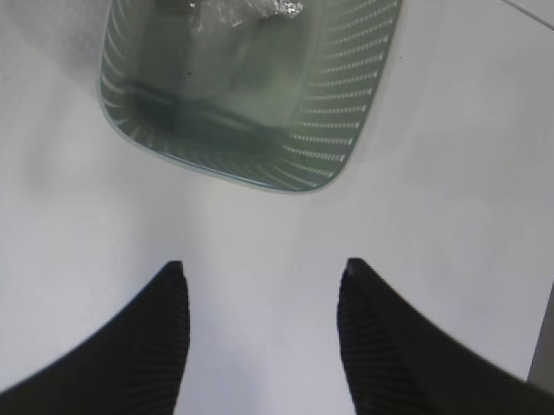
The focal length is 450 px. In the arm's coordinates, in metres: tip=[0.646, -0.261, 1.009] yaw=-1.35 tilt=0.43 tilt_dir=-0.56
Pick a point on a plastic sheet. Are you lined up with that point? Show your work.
Plastic sheet: pixel (237, 3)
Where the gripper would land: (165, 177)
Offset right in the picture: about 0.048 m
Offset up in the picture: about 0.118 m
Picture right, in the arm's axes = (cos(yaw), sin(yaw)) = (cos(-1.35), sin(-1.35)) = (0.219, -0.976)
Picture up, in the arm's axes = (-sin(yaw), cos(yaw)) = (0.976, 0.219)
Move = offset right * picture right + offset up * picture up = 0.048 * (0.219, -0.976) + 0.118 * (0.976, 0.219) = (0.126, -0.021) m
New position = tip + move = (0.646, -0.261) + (0.126, -0.021) = (0.772, -0.282) m
Length of the move = sqrt(0.126^2 + (-0.021)^2) = 0.128 m
Lined up (within 0.02 m)? 0.128 >= 0.02, so no
